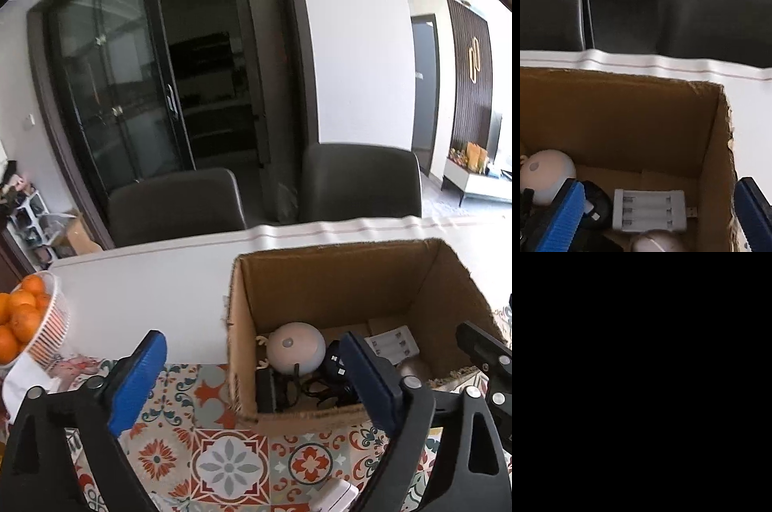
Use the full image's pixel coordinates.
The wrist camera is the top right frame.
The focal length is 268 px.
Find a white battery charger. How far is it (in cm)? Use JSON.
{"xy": [648, 210], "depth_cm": 26.4}
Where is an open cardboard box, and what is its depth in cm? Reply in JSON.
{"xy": [607, 109], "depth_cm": 24.4}
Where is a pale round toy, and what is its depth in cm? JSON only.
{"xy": [547, 174], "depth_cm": 26.6}
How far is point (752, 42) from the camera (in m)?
0.618
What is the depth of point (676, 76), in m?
0.464
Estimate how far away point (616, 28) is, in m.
2.012
